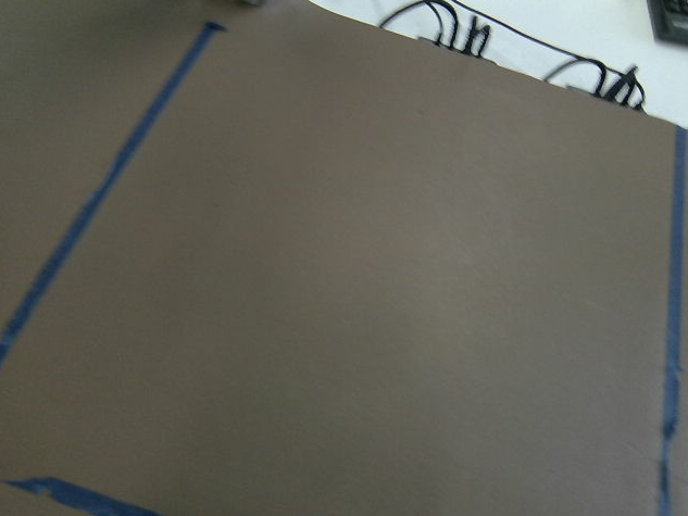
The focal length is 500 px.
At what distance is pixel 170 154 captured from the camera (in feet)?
1.160

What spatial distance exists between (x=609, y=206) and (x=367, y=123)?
19.5 cm

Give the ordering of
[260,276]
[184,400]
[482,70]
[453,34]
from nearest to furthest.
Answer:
[184,400] < [260,276] < [482,70] < [453,34]

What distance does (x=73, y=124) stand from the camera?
1.164ft

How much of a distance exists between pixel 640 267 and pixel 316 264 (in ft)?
0.769

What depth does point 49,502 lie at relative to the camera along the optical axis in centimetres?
25.7

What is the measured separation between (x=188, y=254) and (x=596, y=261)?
283 millimetres

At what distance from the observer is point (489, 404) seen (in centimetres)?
30.6

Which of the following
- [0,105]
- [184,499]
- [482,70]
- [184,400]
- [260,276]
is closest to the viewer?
[184,499]

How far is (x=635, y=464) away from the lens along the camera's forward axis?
0.990 feet

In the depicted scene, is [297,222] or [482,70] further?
[482,70]

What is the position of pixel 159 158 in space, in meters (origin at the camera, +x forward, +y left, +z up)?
(0.352, 0.129, 0.070)

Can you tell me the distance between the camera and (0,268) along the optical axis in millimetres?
305

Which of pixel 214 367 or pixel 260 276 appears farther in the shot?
pixel 260 276

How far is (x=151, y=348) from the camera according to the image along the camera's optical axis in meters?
0.296

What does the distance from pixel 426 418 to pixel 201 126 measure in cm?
25.5

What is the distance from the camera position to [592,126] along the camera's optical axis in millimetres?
414

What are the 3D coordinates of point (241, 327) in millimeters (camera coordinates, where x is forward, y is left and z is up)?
(308, 63, -43)

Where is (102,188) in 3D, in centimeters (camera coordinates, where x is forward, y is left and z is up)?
(33.6, 16.1, 4.7)

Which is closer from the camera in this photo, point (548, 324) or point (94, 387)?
point (94, 387)

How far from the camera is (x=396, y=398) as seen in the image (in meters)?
0.301

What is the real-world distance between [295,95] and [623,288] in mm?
280

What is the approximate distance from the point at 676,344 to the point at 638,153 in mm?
160
